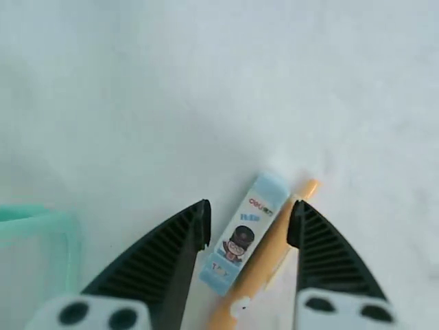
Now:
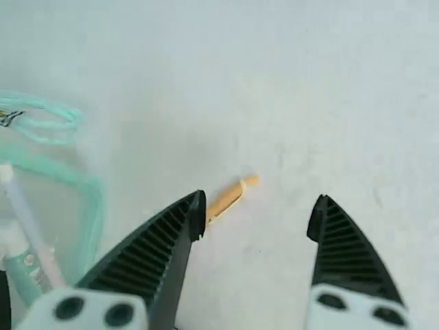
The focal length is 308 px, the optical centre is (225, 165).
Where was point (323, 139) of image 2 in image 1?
out of view
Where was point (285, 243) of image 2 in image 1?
hidden
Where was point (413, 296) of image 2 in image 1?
out of view
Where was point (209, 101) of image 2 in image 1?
[255, 58]
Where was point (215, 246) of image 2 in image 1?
[265, 310]
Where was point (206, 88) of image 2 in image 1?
[250, 31]
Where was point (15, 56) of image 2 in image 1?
out of view
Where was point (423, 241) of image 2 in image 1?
out of view
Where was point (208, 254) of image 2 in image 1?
[253, 321]
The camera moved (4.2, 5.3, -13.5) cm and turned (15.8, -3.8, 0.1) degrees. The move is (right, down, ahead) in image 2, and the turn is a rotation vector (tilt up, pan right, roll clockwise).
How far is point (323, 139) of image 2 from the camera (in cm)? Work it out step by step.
In image 1: out of view, so can't triangulate
Estimated depth ≈ 27.0 cm
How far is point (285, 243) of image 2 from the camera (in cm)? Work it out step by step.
In image 1: hidden, so can't triangulate
Estimated depth ≈ 26.6 cm
